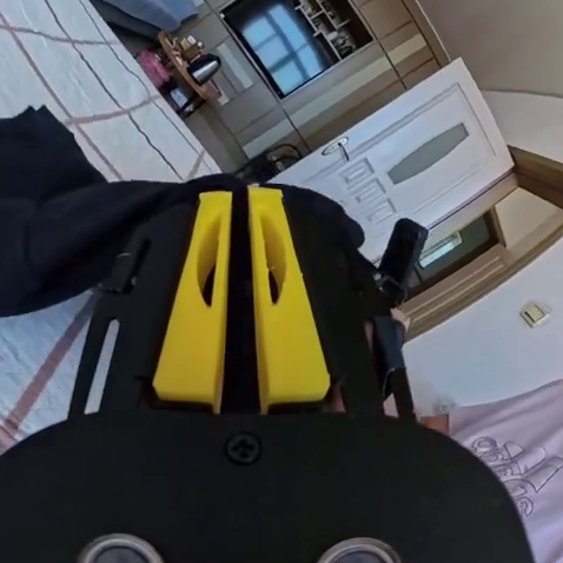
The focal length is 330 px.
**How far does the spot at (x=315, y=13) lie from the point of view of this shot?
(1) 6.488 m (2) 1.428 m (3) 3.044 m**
3

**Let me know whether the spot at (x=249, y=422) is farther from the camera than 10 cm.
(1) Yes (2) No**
2

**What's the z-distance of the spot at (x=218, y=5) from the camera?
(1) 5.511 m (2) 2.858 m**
2

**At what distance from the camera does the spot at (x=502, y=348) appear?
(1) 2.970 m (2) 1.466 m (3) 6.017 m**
2

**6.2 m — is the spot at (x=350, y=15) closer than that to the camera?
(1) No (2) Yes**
2

